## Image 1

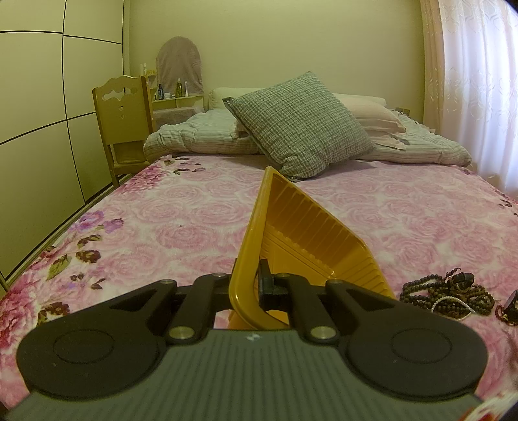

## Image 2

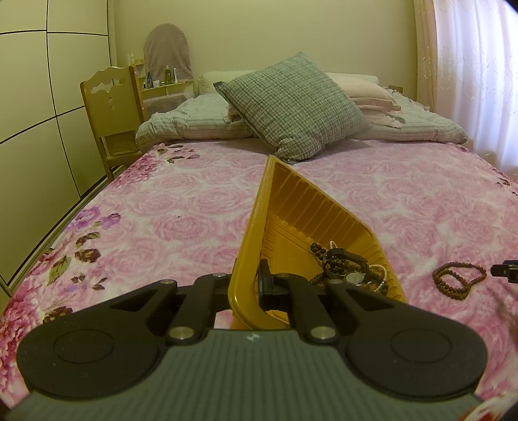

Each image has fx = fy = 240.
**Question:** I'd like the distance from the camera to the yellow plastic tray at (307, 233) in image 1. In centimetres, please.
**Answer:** around 36.4 centimeters

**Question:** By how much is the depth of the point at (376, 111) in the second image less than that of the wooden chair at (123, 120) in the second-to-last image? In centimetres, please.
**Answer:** 29.3 centimeters

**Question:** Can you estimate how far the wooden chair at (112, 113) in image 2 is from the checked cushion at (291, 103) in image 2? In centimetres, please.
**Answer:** around 102.2 centimeters

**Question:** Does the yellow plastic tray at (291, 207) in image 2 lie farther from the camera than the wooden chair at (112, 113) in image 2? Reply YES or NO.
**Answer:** NO

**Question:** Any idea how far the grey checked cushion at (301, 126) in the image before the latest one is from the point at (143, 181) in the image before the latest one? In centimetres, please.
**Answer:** around 53.1 centimeters

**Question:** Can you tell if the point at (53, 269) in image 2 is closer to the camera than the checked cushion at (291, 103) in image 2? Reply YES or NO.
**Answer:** YES

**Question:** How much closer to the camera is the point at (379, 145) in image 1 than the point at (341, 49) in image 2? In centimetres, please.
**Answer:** 80.4 centimeters

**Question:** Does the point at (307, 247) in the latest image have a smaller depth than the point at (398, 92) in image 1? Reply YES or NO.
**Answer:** YES

